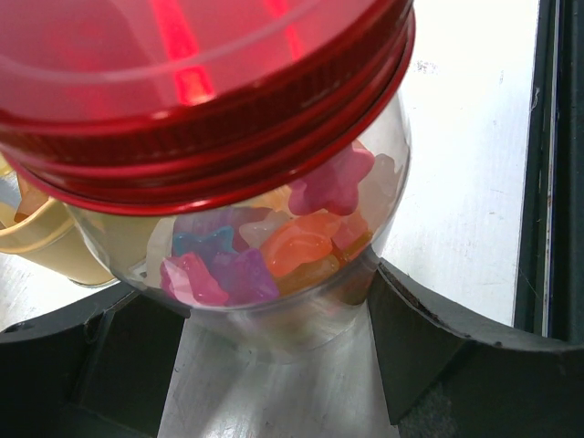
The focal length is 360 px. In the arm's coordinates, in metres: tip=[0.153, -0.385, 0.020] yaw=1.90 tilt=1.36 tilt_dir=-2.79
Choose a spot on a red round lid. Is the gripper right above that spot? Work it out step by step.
Red round lid: at (149, 107)
Spot straight below the gripper: (280, 271)
Gap right in the picture ≈ 0.001 m
Gap up in the picture ≈ -0.022 m, ignoring height (the point only appears above the landing spot because of the viewpoint)
Picture right, in the arm's axes = (cos(yaw), sin(yaw)) = (cos(1.90), sin(1.90)) = (-0.323, 0.946)
Picture up, in the arm's axes = (-sin(yaw), cos(yaw)) = (-0.946, -0.323)
Move = gap right * picture right + gap up * picture up = 0.001 * (-0.323, 0.946) + (-0.022) * (-0.946, -0.323) = (0.020, 0.008) m
New position = tip + move = (0.153, -0.385) + (0.020, 0.008) = (0.173, -0.377) m
Length of the move = sqrt(0.020^2 + 0.008^2) = 0.022 m
Lined up (within 0.02 m)? 0.022 >= 0.02, so no
